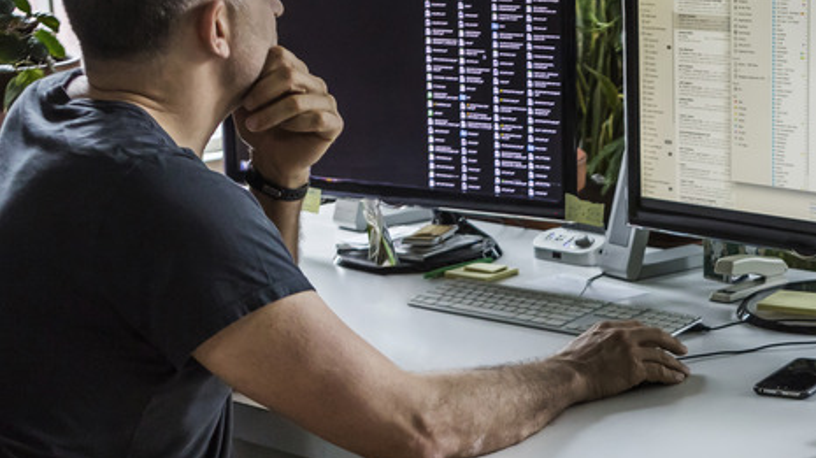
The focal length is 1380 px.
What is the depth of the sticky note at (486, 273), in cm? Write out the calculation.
Endpoints: (445, 272), (518, 272)
Actual size ≈ 10.8 cm
Size in the image = 518 − 445 = 73 px
Distance from the camera = focal length × actual size ÷ size in the image = 1380 × 10.8 ÷ 73 = 204.2 cm
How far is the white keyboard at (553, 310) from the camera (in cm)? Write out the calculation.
Endpoints: (421, 292), (684, 333)
Actual size ≈ 35.2 cm
Size in the image = √((684 − 421)² + (333 − 292)²) = 266 px
Distance from the camera = focal length × actual size ÷ size in the image = 1380 × 35.2 ÷ 266 = 182.6 cm
